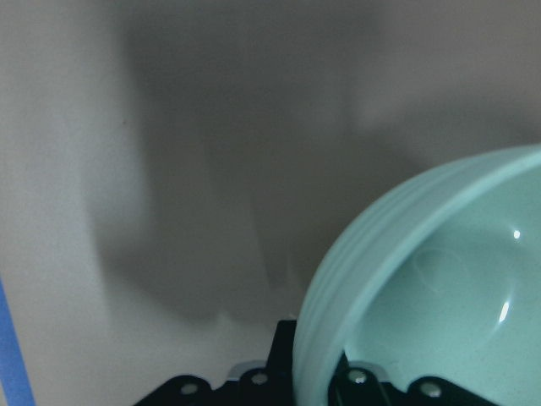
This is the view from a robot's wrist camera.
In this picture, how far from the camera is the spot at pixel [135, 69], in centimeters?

13.2 centimeters

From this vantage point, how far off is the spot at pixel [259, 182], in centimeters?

14.9 centimeters

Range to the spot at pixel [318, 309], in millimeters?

120 millimeters

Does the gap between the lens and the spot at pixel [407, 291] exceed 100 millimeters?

Yes

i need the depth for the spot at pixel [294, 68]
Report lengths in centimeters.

14.1 centimeters

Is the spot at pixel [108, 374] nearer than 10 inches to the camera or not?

Yes

